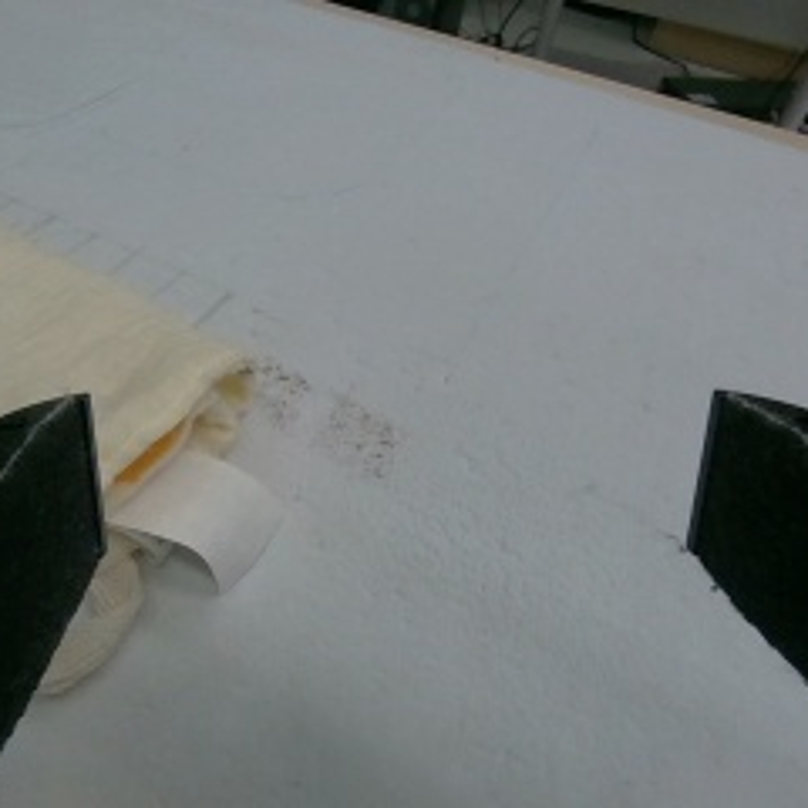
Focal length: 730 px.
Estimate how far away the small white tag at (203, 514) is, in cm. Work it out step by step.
True span ≈ 3.2 cm
Edges: (149, 482), (262, 549)
Span in the image = sqrt((262 - 149)^2 + (549 - 482)^2) = 131 px
Depth = focal length * true span / span in the image = 730 * 3.2 / 131 = 17.8 cm
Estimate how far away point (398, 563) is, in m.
0.179
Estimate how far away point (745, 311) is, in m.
0.264
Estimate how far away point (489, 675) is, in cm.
16.1
